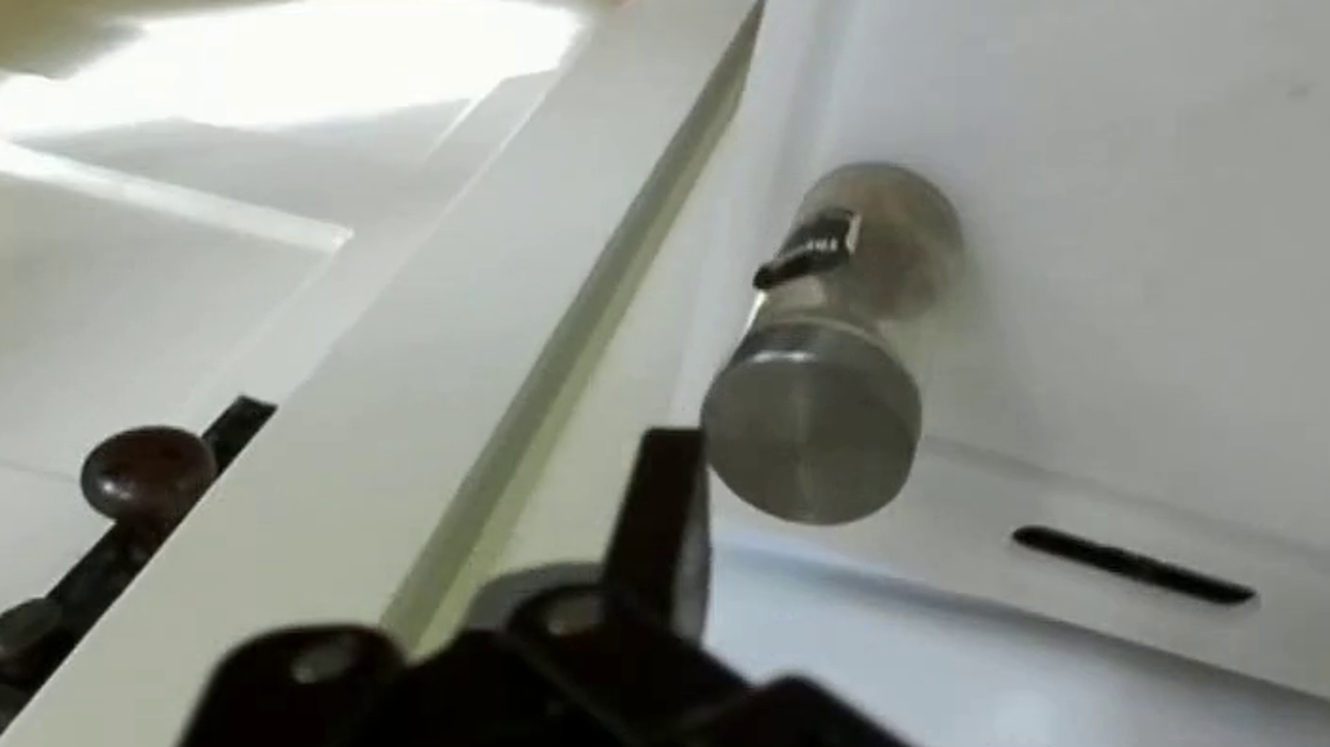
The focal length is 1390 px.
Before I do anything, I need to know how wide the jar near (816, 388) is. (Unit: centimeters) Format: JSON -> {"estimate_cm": 3.8}
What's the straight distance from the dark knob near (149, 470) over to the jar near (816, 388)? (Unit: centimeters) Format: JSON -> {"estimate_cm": 48.4}
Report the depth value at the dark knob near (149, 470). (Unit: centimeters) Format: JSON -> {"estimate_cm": 64.7}
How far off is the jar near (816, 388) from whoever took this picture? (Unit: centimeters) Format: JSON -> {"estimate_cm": 27.7}
